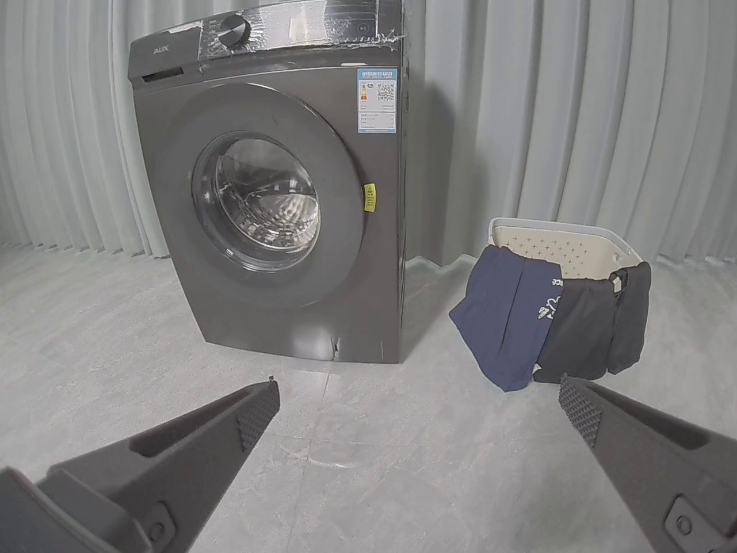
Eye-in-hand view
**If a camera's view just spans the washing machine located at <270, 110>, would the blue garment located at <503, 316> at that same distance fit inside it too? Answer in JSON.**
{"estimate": "yes"}

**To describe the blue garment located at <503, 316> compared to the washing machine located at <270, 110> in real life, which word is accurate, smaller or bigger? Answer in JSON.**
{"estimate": "smaller"}

